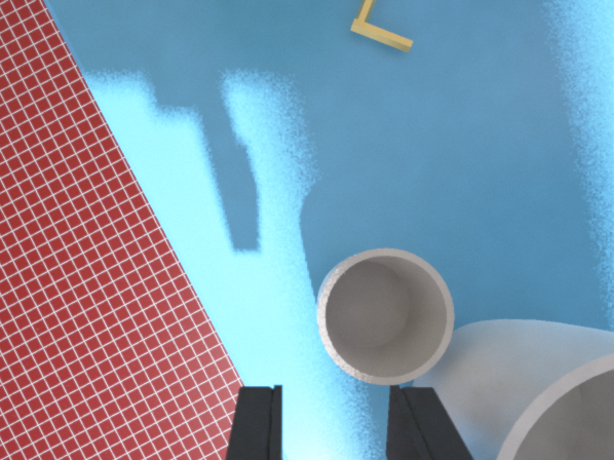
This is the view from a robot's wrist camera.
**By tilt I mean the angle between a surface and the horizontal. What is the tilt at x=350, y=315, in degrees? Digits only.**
0

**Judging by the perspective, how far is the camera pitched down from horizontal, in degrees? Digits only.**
86

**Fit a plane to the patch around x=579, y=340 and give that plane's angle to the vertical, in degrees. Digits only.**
0

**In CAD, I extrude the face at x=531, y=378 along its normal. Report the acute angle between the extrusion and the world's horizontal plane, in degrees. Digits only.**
0

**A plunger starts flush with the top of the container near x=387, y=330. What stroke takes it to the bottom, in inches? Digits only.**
1

